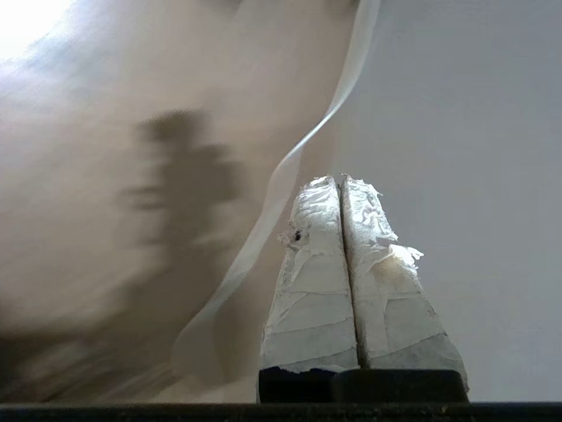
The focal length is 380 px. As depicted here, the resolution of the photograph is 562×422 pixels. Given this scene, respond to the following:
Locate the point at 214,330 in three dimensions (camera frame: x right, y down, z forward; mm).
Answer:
(-119, 214, 685)

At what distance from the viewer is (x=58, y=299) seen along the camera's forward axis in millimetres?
554

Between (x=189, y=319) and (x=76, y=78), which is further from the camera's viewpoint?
(x=189, y=319)

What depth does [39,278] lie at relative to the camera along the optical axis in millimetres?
535

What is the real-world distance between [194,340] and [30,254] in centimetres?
29.1

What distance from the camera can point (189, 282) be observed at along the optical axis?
0.63 metres

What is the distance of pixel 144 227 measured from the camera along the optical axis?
1.887ft

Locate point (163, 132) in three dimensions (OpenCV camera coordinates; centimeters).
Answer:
(-16.7, -11.1, 54.6)

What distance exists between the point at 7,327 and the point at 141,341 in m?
0.18

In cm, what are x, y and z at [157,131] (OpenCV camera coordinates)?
(-17.3, -11.2, 54.2)

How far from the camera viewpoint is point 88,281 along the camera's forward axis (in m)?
0.56

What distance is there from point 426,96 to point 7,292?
64.5 centimetres

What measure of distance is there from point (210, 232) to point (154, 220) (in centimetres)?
9.0

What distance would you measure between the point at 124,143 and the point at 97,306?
0.25 m

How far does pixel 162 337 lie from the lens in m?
0.64

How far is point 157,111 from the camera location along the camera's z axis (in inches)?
21.02

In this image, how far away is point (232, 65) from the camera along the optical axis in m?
0.56

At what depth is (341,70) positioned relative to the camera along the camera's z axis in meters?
0.63

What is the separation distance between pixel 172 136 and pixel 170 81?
0.08 meters
